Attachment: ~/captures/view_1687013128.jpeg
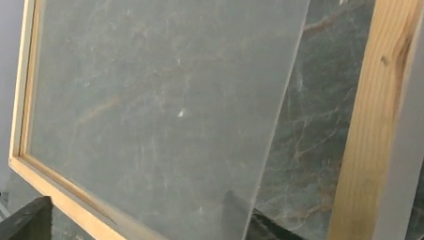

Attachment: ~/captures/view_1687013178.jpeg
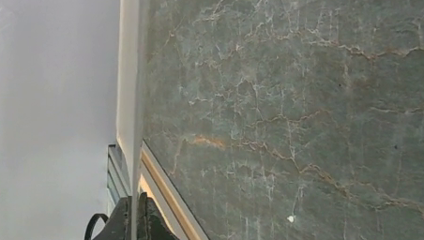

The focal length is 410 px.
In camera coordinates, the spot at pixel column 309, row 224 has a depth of 7.7 inches.
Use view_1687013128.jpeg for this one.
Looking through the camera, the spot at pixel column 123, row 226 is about 10.2 inches away.
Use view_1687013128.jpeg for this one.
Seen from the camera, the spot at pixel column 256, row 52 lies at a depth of 8.0 inches.
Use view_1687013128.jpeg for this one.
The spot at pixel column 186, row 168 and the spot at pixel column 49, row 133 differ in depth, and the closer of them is the spot at pixel column 186, row 168.
